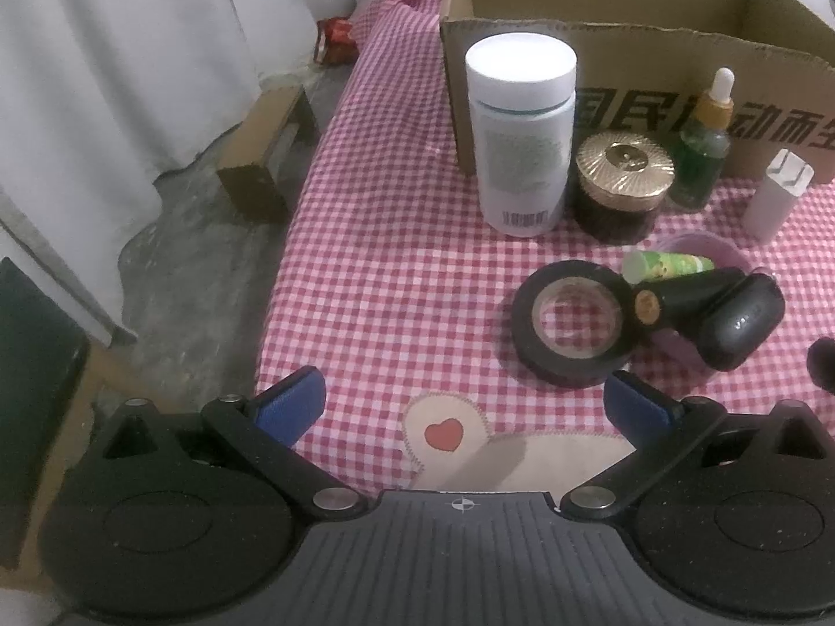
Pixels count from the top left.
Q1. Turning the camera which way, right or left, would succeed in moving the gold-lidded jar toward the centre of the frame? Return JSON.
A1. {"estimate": "right"}

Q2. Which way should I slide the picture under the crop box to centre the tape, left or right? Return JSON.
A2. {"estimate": "left"}

